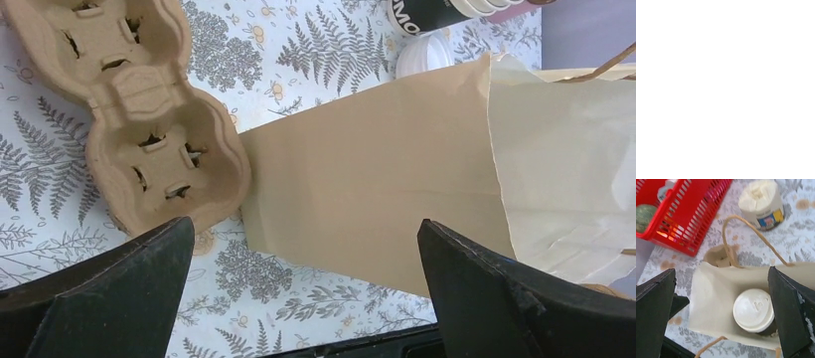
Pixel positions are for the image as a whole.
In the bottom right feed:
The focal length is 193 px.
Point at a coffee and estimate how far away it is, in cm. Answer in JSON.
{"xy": [753, 310], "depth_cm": 38.7}
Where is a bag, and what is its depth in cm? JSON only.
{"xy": [714, 296], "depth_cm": 35.9}
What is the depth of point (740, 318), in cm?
38.9
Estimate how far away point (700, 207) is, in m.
0.674
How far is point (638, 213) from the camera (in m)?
0.692
